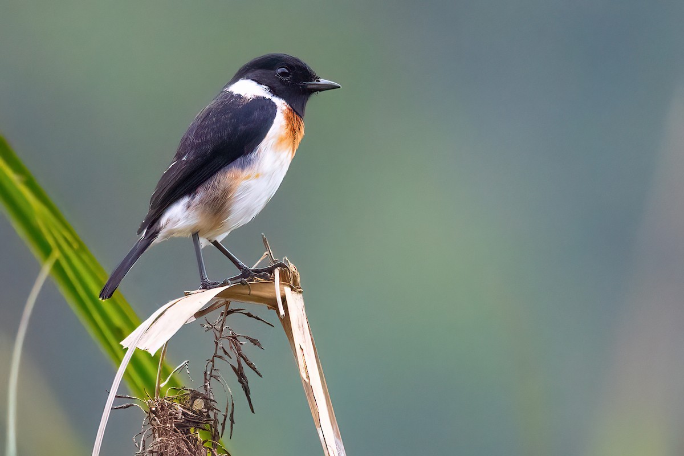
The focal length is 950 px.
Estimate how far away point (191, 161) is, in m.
0.360
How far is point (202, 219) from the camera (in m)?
0.368
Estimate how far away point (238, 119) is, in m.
0.367
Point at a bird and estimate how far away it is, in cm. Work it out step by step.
Position in the image: (229, 164)
Edges: (104, 299), (301, 61)
Span in pixels = sqrt((301 - 104)^2 + (299 - 61)^2) = 309 px
Physical span: about 11.9 cm
Distance = focal length * physical span / span in pixels = 950 * 11.9 / 309 = 36.6 cm
